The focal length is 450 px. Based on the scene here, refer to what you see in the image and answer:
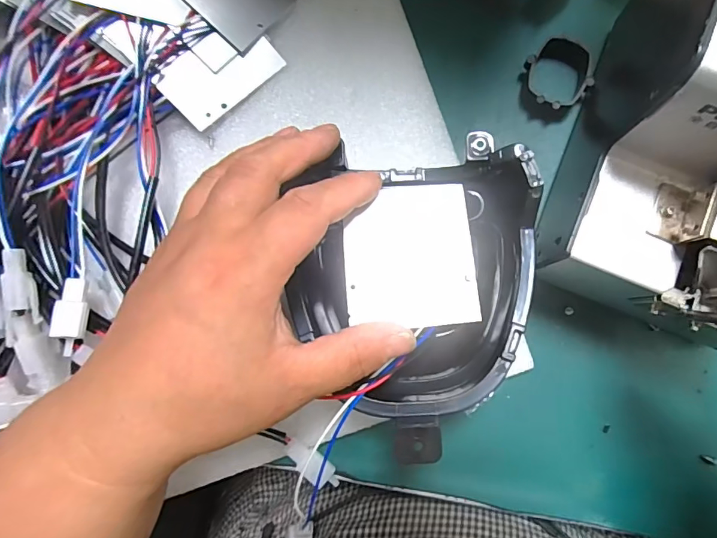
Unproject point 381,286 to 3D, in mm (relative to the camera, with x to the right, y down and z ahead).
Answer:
(12, 7, 213)

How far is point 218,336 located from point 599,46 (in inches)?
11.31

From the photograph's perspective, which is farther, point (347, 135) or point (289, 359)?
point (347, 135)

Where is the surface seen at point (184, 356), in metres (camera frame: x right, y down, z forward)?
(-0.059, 0.030, 0.169)

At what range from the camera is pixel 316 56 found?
0.288 metres

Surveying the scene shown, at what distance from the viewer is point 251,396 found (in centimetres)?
17.8

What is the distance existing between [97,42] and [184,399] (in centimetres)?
21.3

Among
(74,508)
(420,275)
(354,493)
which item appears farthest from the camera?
(354,493)

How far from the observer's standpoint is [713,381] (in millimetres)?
248

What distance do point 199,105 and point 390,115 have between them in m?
0.113

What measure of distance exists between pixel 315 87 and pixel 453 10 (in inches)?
4.19

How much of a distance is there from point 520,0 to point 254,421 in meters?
0.304

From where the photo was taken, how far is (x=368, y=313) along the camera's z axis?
21.1 cm

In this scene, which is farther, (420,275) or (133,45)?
(133,45)

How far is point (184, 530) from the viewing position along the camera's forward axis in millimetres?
390

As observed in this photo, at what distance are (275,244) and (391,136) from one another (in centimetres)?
13.1

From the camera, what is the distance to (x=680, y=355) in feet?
0.831

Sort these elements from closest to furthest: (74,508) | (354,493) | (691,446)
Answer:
(74,508)
(691,446)
(354,493)

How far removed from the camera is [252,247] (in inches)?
7.10

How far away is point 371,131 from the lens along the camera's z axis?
0.910ft

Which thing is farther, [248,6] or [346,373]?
[248,6]

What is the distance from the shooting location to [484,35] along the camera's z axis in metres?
0.289

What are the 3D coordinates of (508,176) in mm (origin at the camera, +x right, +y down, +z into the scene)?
(77, -47, 220)
